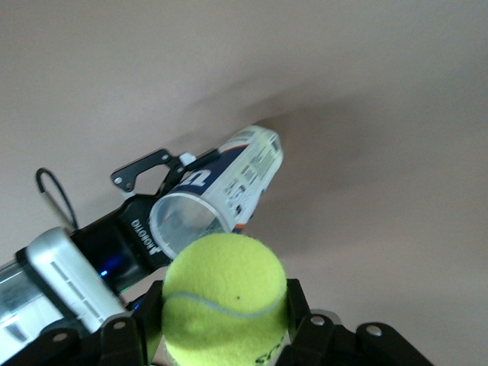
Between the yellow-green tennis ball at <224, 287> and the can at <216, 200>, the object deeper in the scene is the can.
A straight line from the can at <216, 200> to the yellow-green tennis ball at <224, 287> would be 11.5 cm long.
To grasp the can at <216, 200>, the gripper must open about 6.4 cm.
